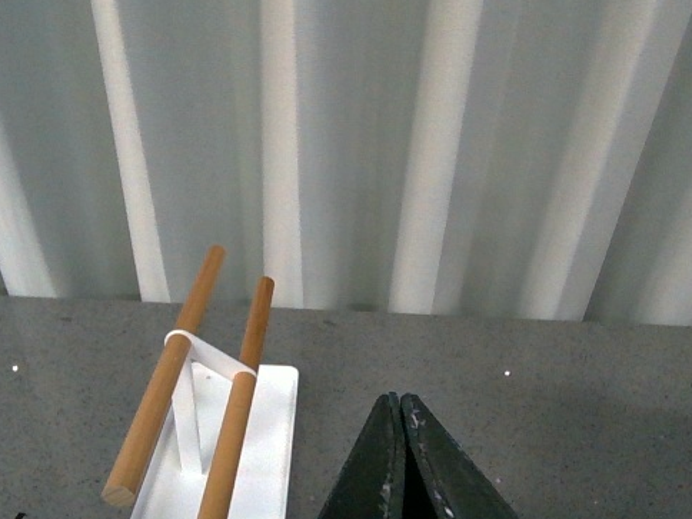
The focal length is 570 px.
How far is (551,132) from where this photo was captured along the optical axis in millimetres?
596

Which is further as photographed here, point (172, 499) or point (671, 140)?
point (671, 140)

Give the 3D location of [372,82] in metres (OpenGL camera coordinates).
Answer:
(0.025, 0.171, -0.565)

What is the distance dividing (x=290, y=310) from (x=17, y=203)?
0.31 meters

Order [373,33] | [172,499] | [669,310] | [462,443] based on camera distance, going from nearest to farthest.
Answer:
[172,499] → [462,443] → [373,33] → [669,310]

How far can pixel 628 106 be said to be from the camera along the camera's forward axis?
54.5 cm

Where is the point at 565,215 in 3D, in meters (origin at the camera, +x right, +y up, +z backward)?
(0.234, 0.047, -0.616)

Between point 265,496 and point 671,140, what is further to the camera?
point 671,140

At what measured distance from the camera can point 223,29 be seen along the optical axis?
54.6 cm

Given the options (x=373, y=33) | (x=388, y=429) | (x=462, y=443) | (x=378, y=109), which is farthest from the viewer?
(x=378, y=109)

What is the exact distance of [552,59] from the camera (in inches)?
21.98

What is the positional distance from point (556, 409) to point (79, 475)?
41.9cm

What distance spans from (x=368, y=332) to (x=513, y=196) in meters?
0.22

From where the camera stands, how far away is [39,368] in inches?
21.08

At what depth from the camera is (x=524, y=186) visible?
631 millimetres

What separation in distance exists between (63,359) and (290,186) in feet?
0.93

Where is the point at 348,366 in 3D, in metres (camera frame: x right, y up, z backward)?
(0.002, -0.108, -0.569)

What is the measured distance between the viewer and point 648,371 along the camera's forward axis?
1.954 ft

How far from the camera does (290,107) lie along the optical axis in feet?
1.75

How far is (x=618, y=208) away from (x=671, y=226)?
8.9 centimetres

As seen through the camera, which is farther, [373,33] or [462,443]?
[373,33]

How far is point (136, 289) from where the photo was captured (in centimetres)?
69.3

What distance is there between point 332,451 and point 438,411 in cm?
11.1
